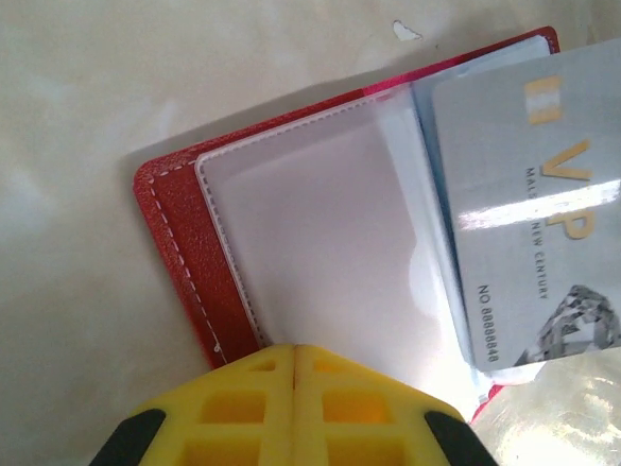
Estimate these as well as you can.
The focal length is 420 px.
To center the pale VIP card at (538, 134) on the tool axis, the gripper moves 0.06 m right and 0.04 m up.
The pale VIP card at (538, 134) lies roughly 0.08 m from the fingertips.
